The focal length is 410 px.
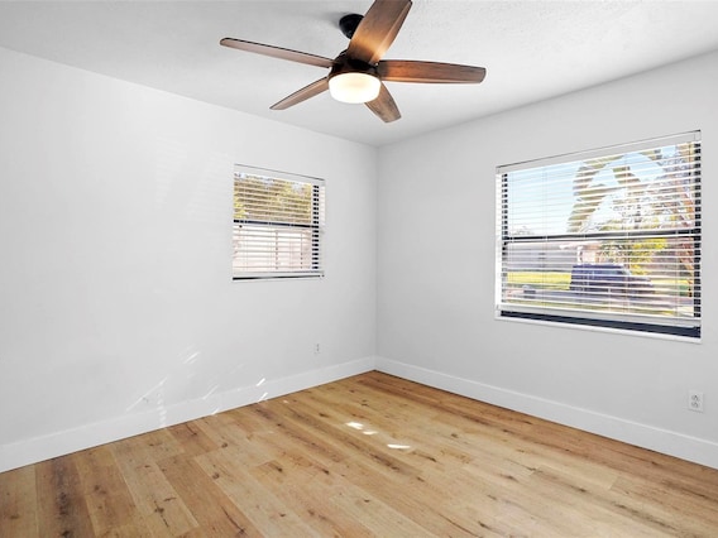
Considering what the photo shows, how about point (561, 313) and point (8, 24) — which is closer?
point (8, 24)

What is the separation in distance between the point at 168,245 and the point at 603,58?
3.29 metres

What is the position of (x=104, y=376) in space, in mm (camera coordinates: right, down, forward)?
(-1781, 756, 2927)

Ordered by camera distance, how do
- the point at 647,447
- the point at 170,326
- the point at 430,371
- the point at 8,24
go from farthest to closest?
the point at 430,371 → the point at 170,326 → the point at 647,447 → the point at 8,24

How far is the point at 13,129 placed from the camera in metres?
2.59

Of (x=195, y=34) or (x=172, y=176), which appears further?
(x=172, y=176)

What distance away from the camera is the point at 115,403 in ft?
9.76

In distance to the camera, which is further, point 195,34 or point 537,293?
point 537,293

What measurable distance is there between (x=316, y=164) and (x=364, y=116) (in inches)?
29.7

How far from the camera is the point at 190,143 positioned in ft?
10.9

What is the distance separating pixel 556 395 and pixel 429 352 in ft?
4.24

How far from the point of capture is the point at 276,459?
8.70 ft

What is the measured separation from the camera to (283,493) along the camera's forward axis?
2.28m

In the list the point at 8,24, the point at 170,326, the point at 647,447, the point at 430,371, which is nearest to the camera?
the point at 8,24

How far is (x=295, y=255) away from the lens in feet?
13.3

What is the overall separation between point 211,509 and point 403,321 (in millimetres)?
2700

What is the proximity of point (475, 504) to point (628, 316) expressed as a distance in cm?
175

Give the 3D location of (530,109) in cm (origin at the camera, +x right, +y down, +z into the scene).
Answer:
(141, -132, 335)

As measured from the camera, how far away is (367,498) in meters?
2.21

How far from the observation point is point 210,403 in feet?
11.3

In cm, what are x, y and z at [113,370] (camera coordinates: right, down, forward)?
(-174, 72, 296)

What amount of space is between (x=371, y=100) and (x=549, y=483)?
2407 millimetres

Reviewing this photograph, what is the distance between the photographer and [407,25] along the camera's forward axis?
7.30 feet
